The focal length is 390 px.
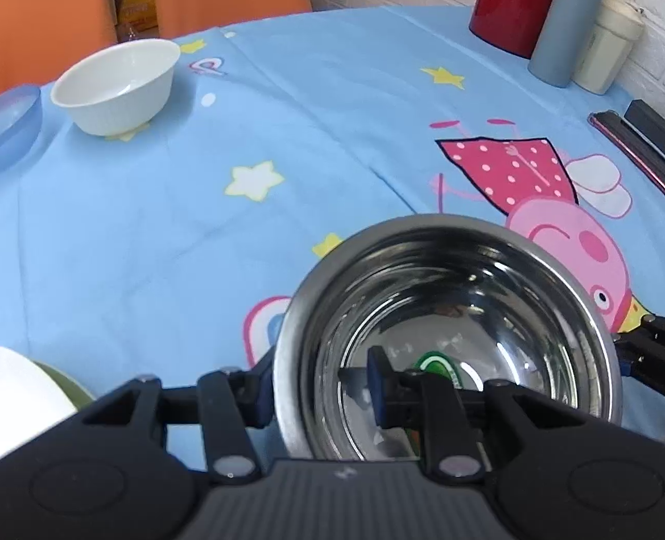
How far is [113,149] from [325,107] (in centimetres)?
17.2

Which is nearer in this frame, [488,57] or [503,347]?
[503,347]

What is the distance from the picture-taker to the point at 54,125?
267 millimetres

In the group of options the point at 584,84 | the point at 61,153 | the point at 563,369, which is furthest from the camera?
the point at 584,84

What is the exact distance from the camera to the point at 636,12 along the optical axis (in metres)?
0.29

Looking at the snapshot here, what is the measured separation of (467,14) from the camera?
514 mm

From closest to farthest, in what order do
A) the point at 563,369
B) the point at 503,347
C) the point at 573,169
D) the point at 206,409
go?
the point at 206,409 < the point at 563,369 < the point at 503,347 < the point at 573,169

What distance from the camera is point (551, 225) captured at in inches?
9.38

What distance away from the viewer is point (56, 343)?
162mm

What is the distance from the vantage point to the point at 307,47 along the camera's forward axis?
36.1 centimetres

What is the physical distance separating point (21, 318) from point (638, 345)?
0.32 m

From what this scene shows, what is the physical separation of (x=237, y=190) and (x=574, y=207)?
0.813 ft

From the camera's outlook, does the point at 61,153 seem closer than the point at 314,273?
No

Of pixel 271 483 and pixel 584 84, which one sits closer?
pixel 271 483

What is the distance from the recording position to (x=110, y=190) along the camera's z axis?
0.23m

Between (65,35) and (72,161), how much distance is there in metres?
0.57

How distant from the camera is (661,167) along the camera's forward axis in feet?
1.01

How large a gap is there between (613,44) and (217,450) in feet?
1.85

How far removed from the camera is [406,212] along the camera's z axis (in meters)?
0.23

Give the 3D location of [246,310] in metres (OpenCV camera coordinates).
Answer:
(-0.042, 0.020, 0.185)

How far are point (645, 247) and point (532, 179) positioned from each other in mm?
116

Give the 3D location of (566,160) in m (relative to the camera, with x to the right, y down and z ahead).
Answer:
(0.209, -0.097, 0.289)

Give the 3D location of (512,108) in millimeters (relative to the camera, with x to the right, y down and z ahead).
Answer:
(179, -162, 330)
